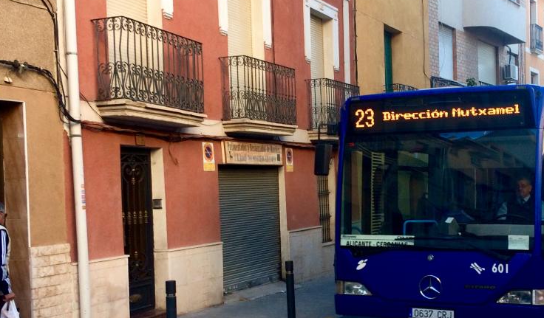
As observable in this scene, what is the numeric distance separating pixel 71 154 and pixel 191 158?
2.87 metres

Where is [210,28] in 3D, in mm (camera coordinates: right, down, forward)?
(-1040, -2223, 13562)

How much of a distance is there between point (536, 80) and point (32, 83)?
27.4m

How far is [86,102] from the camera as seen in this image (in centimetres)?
1065

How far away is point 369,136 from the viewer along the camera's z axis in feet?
30.0

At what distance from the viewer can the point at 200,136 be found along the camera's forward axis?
512 inches

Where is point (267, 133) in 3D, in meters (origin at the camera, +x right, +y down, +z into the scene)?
(-0.08, -0.46, 14.37)

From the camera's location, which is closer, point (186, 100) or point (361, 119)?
point (361, 119)

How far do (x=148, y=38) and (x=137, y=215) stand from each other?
2.64 meters

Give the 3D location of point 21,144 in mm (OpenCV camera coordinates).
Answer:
(-2980, -161, 9636)

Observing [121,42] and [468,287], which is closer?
[468,287]

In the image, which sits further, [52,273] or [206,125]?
[206,125]

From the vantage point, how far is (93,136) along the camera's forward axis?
10.8m

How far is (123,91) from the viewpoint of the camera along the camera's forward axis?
1083 cm

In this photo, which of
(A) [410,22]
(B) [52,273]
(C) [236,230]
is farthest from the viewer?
(A) [410,22]

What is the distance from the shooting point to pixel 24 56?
9739 mm

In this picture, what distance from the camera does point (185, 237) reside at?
12.6m

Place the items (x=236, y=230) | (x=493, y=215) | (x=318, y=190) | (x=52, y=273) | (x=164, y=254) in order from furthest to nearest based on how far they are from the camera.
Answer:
(x=318, y=190) → (x=236, y=230) → (x=164, y=254) → (x=52, y=273) → (x=493, y=215)

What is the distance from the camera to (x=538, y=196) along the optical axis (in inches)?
318

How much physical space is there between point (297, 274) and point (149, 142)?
5.32 m

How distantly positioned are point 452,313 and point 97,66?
5.78 m

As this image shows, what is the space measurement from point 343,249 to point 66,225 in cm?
360

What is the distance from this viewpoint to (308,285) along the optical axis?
51.0 ft
